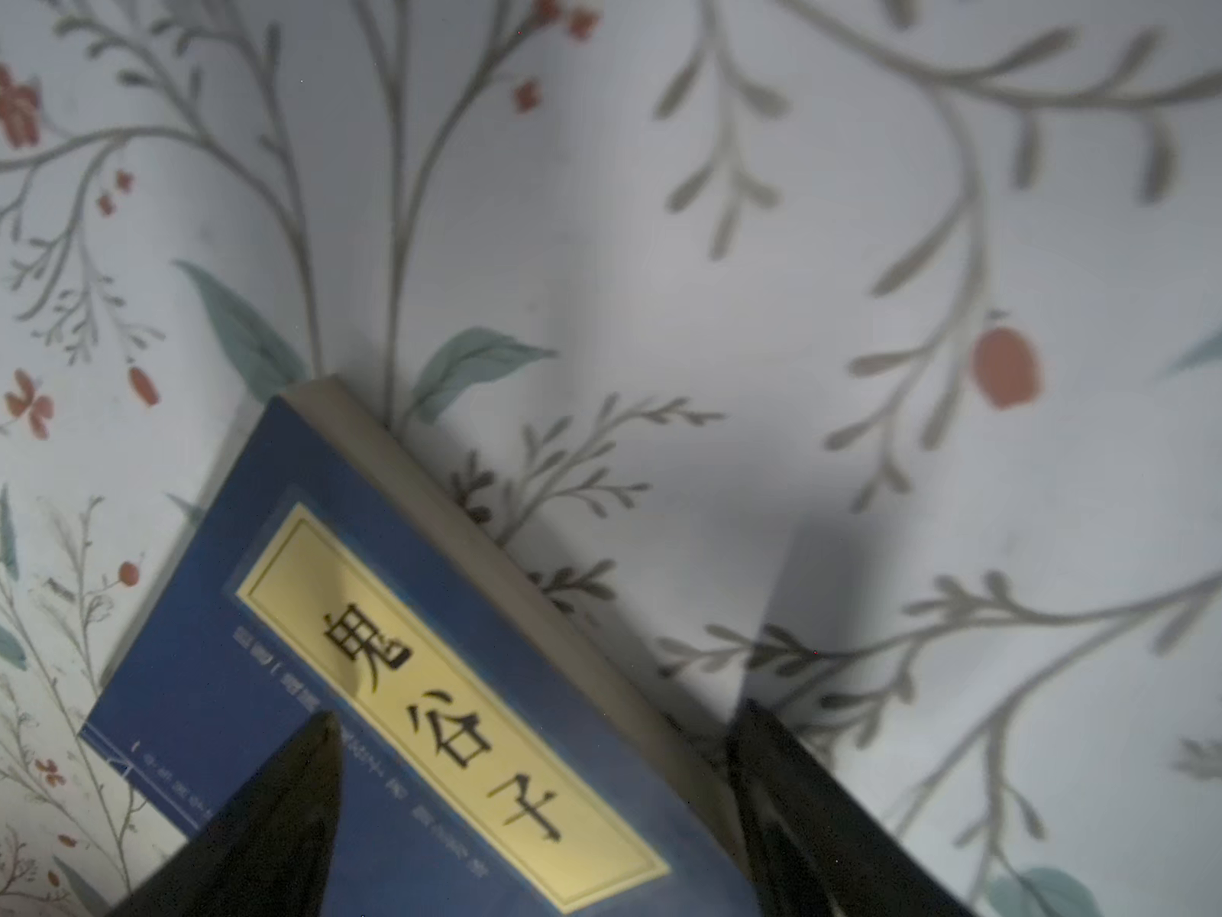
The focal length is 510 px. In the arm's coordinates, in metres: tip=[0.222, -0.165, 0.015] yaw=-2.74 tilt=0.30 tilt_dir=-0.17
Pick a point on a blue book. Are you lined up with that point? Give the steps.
Blue book: at (216, 699)
Where the gripper would land: (550, 744)
Gap right in the picture ~ -0.072 m
Gap up in the picture ~ -0.004 m
Picture right, in the arm's axes = (cos(yaw), sin(yaw)) = (cos(-2.74), sin(-2.74)) = (-0.920, -0.391)
Picture up, in the arm's axes = (-sin(yaw), cos(yaw)) = (0.391, -0.920)
Move = gap right * picture right + gap up * picture up = -0.072 * (-0.920, -0.391) + (-0.004) * (0.391, -0.920) = (0.065, 0.032) m
Target = tip + move = (0.222, -0.165) + (0.065, 0.032) = (0.287, -0.133) m
Distance to move = sqrt(0.065**2 + 0.032**2) = 0.072 m
Lined up (within 0.02 m)? 0.072 >= 0.02, so no
